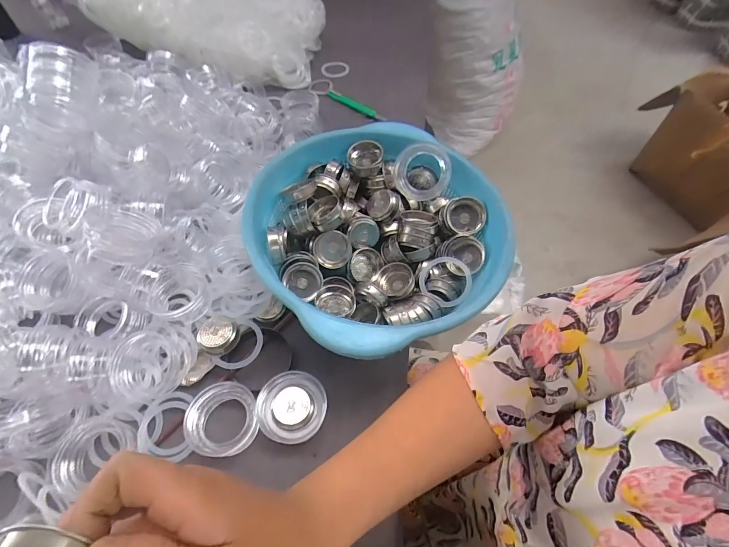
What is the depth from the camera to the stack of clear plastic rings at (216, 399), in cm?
37.2
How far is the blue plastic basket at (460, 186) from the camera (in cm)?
42.9
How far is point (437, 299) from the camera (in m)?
0.419
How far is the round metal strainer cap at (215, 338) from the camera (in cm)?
40.8
